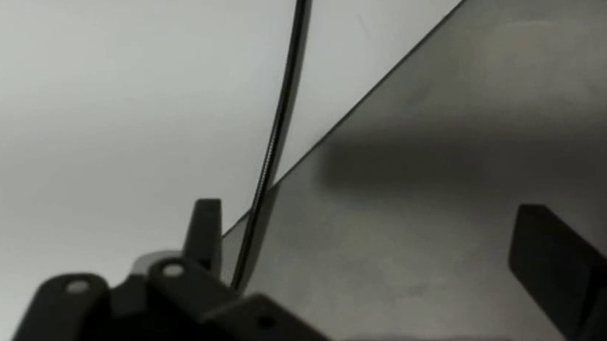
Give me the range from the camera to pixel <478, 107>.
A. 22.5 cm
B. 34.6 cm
A
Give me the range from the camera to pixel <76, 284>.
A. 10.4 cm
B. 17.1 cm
A
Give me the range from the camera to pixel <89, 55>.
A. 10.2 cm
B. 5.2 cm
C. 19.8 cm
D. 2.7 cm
C
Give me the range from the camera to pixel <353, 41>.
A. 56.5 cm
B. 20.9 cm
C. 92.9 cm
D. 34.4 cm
B
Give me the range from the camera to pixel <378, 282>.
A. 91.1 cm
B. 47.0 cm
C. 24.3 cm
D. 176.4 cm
C
